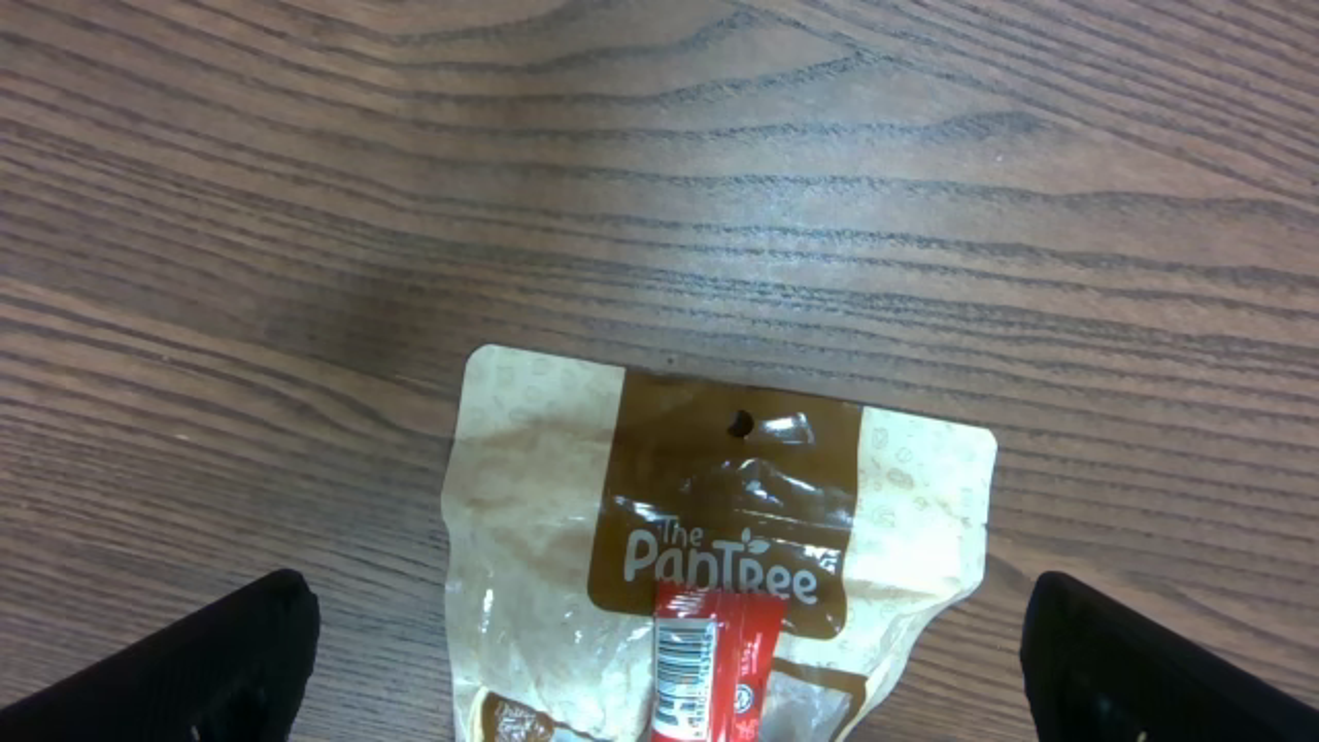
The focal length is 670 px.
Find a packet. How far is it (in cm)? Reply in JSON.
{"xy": [639, 481], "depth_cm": 18.3}
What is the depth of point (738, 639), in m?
0.174
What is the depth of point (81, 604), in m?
0.196
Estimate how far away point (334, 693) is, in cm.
20.7
